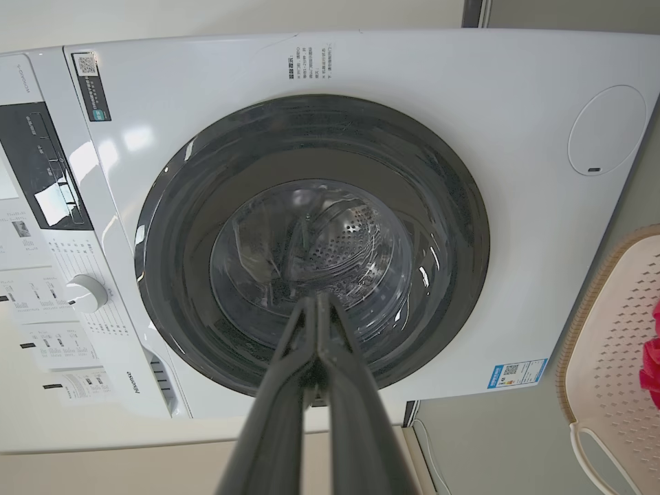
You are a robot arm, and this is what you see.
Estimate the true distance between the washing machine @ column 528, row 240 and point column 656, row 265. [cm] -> 14.3 cm.
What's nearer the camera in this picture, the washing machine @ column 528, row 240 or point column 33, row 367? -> The washing machine @ column 528, row 240.
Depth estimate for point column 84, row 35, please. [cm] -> 58.3 cm.
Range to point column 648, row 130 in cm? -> 44.8 cm.
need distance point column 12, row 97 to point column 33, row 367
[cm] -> 92.9 cm.
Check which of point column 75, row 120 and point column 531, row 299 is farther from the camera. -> Point column 531, row 299.
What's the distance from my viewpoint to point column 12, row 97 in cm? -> 34.8 cm.
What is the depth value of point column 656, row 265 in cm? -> 35.9 cm.
